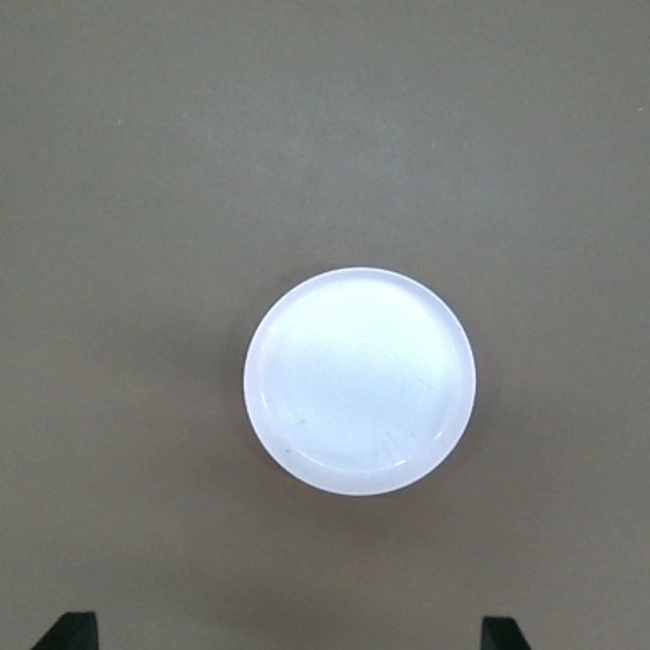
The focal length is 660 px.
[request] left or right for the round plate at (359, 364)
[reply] right
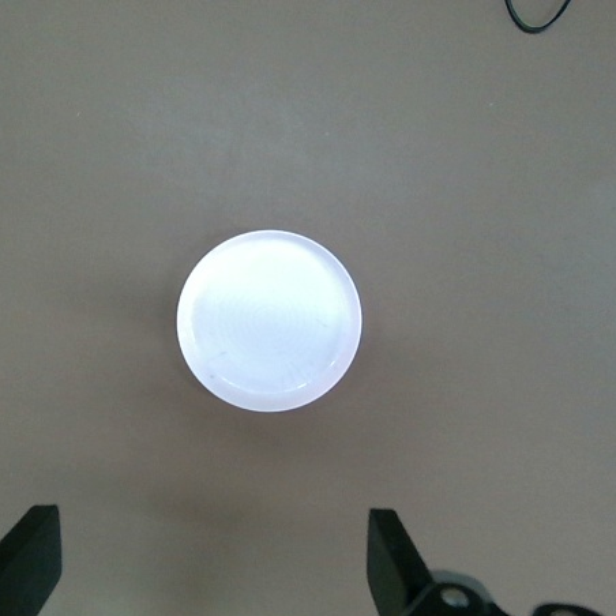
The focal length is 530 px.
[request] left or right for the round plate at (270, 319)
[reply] right
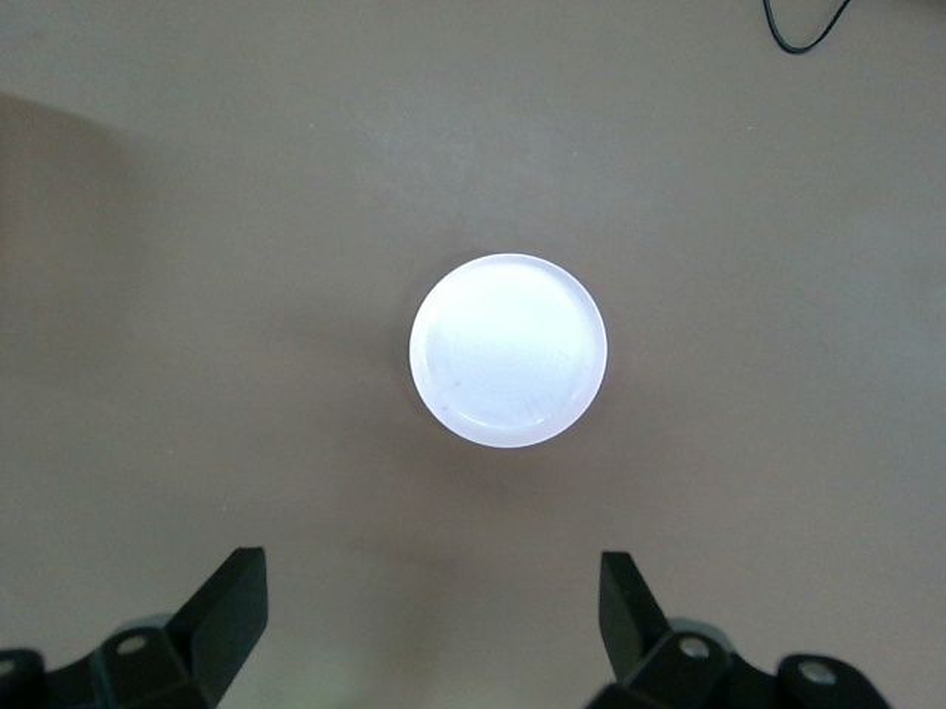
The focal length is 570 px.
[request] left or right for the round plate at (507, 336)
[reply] right
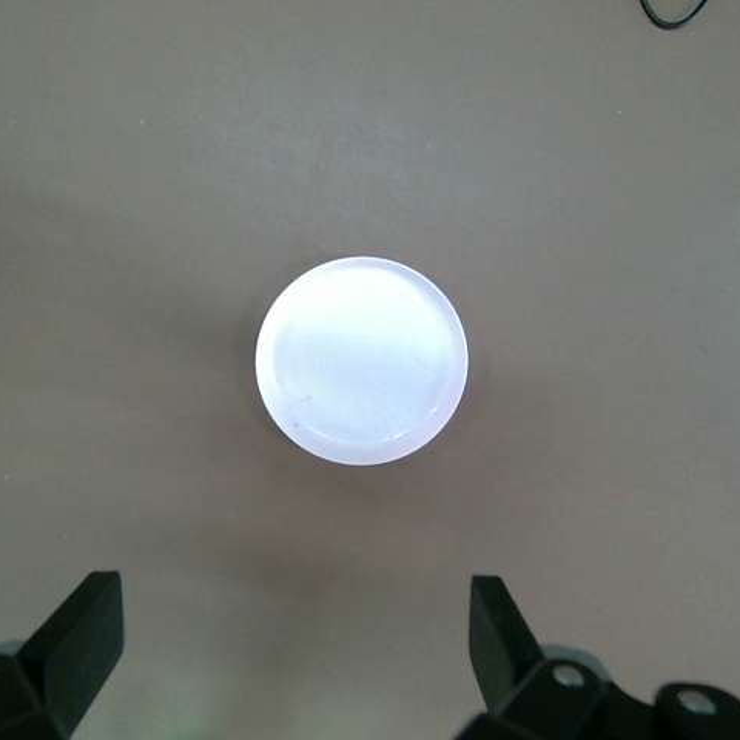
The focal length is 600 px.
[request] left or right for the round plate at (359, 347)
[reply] right
